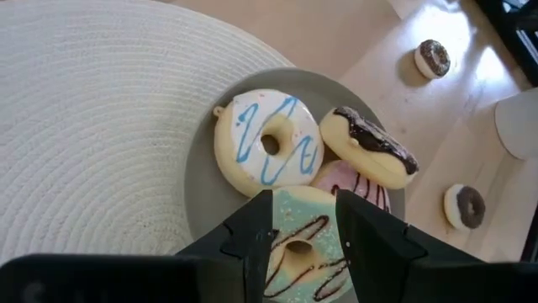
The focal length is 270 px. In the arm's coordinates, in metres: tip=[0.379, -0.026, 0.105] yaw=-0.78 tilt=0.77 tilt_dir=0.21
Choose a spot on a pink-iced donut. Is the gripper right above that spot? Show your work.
Pink-iced donut: at (337, 177)
Spot straight below the gripper: (220, 213)
Offset right in the image ≈ 0.081 m
Offset up in the image ≈ 0.028 m
Image right, in the arm's axes = (cos(yaw), sin(yaw)) = (cos(-0.78), sin(-0.78)) = (0.711, -0.703)
Image up, in the arm's axes = (-sin(yaw), cos(yaw)) = (0.703, 0.711)
Move = offset right * image right + offset up * image up = 0.081 * (0.711, -0.703) + 0.028 * (0.703, 0.711) = (0.077, -0.037) m
Target = tip + move = (0.379, -0.026) + (0.077, -0.037) = (0.456, -0.063) m
Length of the move = sqrt(0.077^2 + (-0.037)^2) = 0.085 m
Lined up (within 0.02 m)? 0.085 >= 0.02, so no
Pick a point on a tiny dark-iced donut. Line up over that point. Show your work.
Tiny dark-iced donut: at (464, 200)
Spot straight below the gripper: (220, 213)
Offset right in the image ≈ 0.270 m
Offset up in the image ≈ 0.018 m
Image right, in the arm's axes = (cos(yaw), sin(yaw)) = (cos(-0.78), sin(-0.78)) = (0.711, -0.703)
Image up, in the arm's axes = (-sin(yaw), cos(yaw)) = (0.703, 0.711)
Move = offset right * image right + offset up * image up = 0.270 * (0.711, -0.703) + 0.018 * (0.703, 0.711) = (0.205, -0.177) m
Target = tip + move = (0.379, -0.026) + (0.205, -0.177) = (0.584, -0.203) m
Length of the move = sqrt(0.205^2 + (-0.177)^2) = 0.271 m
Already lined up (within 0.02 m)? 0.271 >= 0.02, so no
